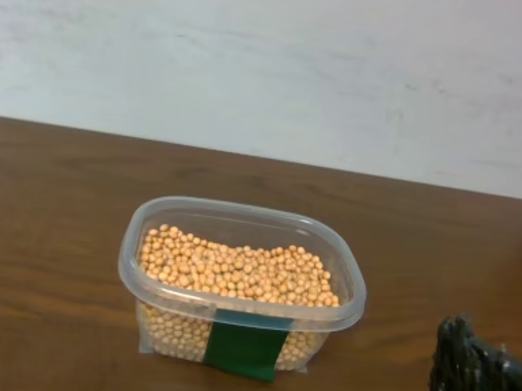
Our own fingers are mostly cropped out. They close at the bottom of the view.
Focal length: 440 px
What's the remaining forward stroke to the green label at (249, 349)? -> 14.7 cm
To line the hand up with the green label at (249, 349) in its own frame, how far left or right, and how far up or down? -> 2.8 cm right, then 12.0 cm down
